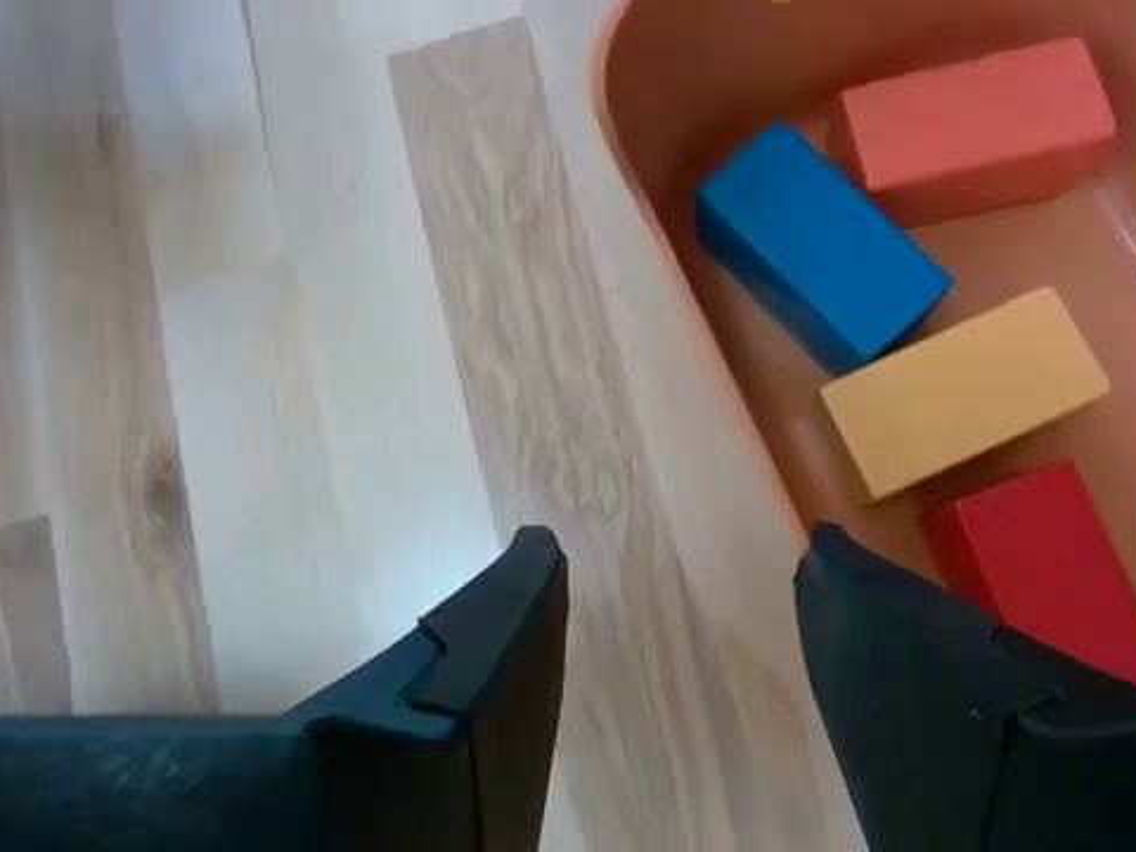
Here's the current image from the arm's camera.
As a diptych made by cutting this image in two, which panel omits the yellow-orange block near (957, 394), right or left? left
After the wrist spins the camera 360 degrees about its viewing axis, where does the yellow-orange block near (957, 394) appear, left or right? right
